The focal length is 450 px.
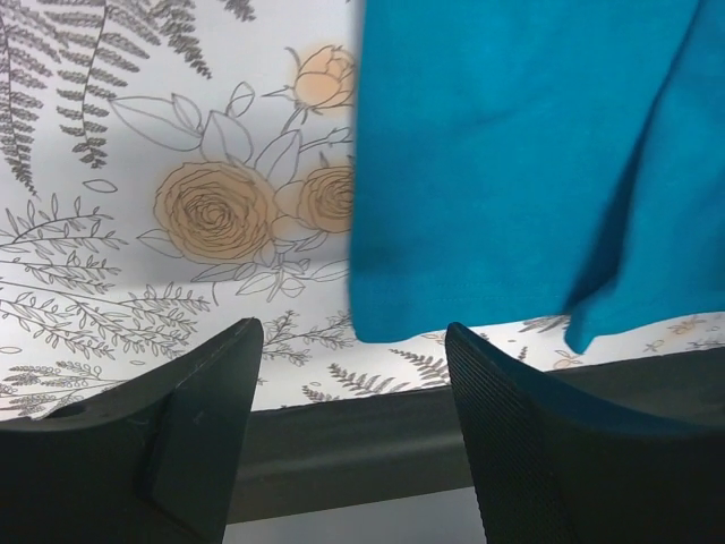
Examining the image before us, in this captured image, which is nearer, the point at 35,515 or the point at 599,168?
the point at 35,515

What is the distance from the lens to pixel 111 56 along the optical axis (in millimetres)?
116

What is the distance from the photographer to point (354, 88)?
129 mm

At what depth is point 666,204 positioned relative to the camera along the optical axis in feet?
0.53

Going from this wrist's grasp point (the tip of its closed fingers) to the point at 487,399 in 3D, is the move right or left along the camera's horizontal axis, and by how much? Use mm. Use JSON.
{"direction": "right", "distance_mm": 32}

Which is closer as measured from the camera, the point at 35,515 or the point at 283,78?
the point at 35,515

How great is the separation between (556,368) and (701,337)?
0.261ft

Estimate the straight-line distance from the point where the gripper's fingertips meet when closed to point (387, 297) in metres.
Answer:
0.03

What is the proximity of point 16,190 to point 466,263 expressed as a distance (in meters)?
0.15

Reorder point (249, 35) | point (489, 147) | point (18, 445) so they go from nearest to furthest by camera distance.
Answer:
point (18, 445) < point (249, 35) < point (489, 147)

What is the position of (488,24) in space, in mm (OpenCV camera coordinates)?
(37, -68, 120)

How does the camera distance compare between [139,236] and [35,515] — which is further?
[139,236]

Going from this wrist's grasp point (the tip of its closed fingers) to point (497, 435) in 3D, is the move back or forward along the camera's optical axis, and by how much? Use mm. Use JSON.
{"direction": "back", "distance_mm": 56}

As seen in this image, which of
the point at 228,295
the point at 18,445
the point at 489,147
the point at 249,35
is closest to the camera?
the point at 18,445

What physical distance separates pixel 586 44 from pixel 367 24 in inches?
2.53

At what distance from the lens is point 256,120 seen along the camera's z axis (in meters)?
0.13

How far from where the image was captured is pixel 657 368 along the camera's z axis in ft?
0.81

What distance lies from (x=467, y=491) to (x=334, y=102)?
0.29 meters

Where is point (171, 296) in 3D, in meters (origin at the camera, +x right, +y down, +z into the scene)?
(-0.070, 0.008, 0.169)

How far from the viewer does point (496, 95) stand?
13.3 centimetres

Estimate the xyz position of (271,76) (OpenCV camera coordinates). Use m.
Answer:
(-0.023, -0.056, 0.124)

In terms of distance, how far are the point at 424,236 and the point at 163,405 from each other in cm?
10.9

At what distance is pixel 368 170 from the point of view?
0.471 feet

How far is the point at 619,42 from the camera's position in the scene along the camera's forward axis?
0.13 meters

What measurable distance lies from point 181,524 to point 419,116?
120 mm

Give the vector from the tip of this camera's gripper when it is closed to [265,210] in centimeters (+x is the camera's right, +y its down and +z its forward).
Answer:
(-2.8, -4.0, 0.1)

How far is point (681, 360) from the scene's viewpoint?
245 millimetres
